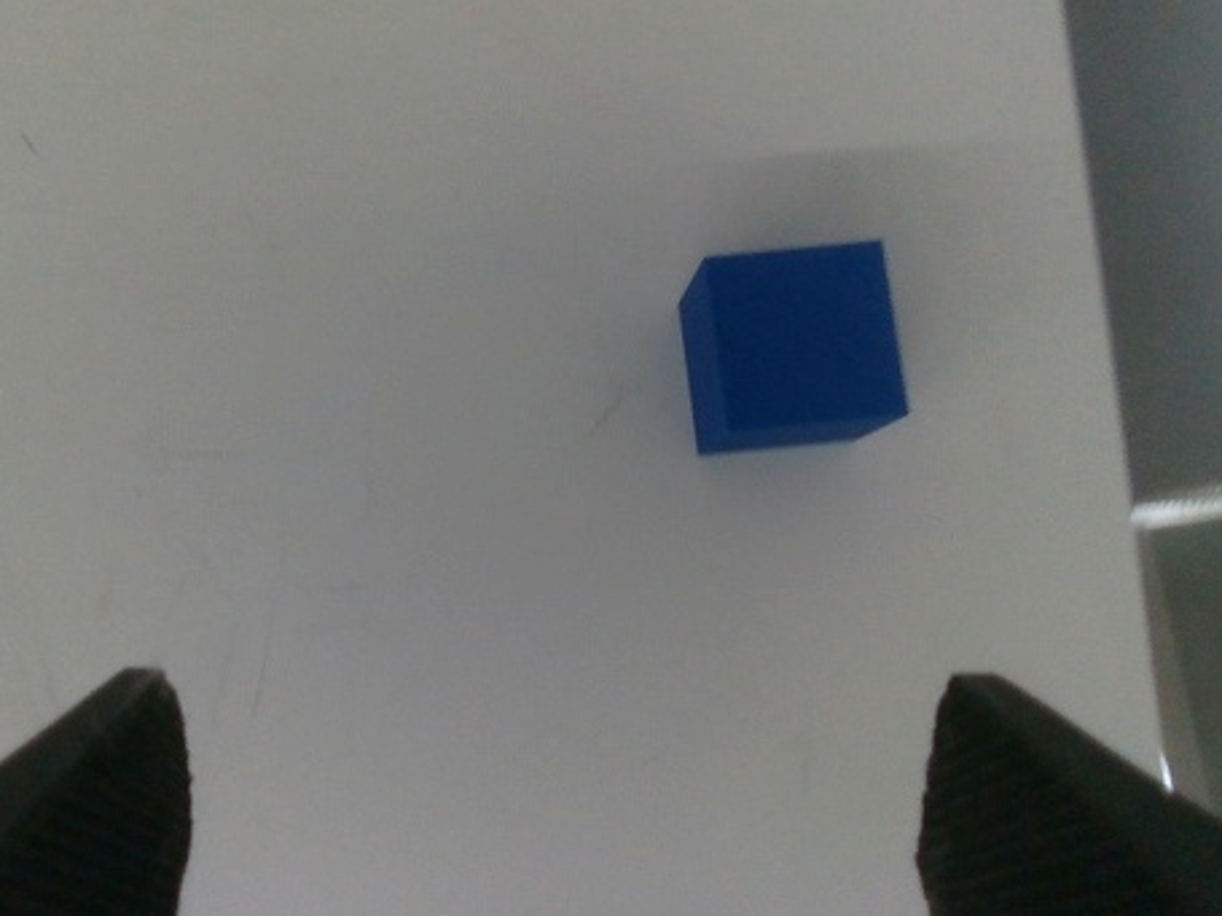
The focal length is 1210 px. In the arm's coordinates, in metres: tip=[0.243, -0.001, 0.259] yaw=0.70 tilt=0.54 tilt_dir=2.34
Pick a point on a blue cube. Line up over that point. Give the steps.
Blue cube: pixel (793, 345)
Spot straight below the gripper: (551, 688)
Error right in the image ~ 0.064 m
Error up in the image ~ 0.093 m
Image right, in the arm's axes = (cos(yaw), sin(yaw)) = (cos(0.70), sin(0.70)) = (0.765, 0.644)
Image up, in the arm's axes = (-sin(yaw), cos(yaw)) = (-0.644, 0.765)
Move = error right * image right + error up * image up = 0.064 * (0.765, 0.644) + 0.093 * (-0.644, 0.765) = (-0.011, 0.112) m
Goal = tip + move = (0.243, -0.001) + (-0.011, 0.112) = (0.232, 0.111) m
Distance to move = sqrt((-0.011)**2 + 0.112**2) = 0.113 m
Lined up already (within 0.02 m)? 0.113 >= 0.02, so no
